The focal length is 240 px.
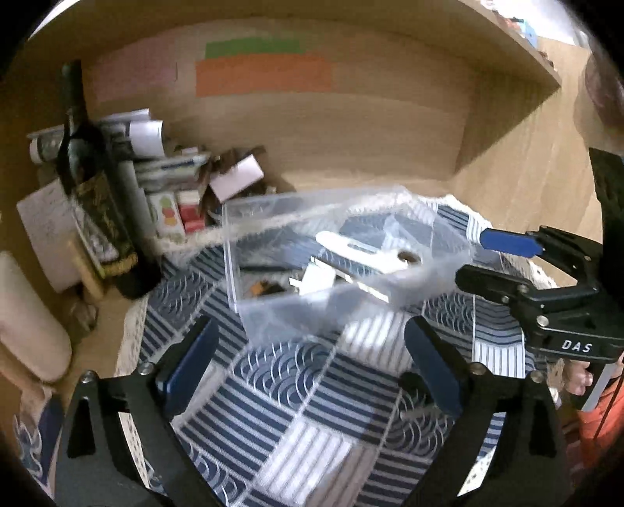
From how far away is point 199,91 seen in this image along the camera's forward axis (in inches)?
10.41

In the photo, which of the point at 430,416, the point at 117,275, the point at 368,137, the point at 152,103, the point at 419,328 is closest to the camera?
the point at 419,328

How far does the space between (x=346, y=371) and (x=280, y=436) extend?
0.08 meters

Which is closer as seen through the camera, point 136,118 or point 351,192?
point 136,118

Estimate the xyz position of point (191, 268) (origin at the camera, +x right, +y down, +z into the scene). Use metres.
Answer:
(-0.148, 0.020, 0.270)

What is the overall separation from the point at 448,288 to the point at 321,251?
0.17 m

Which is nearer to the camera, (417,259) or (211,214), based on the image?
(417,259)

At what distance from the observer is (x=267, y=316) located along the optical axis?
177mm

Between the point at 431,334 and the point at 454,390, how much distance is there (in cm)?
3.2

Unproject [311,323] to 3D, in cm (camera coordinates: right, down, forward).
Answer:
(0.0, 6.2, 20.3)

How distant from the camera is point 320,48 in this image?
26.3cm

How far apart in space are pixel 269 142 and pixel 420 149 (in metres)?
0.29

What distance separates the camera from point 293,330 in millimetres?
204

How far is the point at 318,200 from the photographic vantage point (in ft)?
1.04

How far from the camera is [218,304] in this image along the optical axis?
237 millimetres

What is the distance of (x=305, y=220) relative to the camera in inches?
13.79

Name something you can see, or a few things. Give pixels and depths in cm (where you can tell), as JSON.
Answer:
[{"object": "white box", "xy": [238, 178], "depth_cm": 30.2}, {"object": "blue-and-white patterned cloth", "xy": [289, 406], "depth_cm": 16.8}, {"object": "dark wine bottle", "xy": [98, 195]}, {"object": "clear plastic box", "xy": [273, 316]}]

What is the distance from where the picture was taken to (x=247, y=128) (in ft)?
1.06
